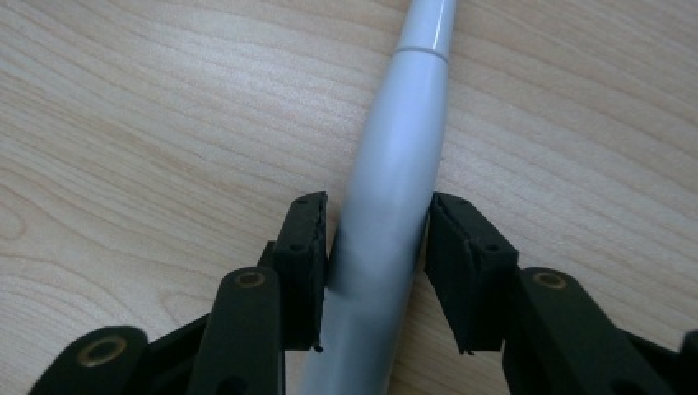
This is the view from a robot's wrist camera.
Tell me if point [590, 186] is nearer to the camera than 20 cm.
yes
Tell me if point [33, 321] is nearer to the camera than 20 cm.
yes
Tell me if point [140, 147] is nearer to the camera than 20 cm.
yes
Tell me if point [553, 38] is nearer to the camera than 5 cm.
no
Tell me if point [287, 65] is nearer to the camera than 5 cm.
no
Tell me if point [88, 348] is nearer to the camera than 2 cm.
no
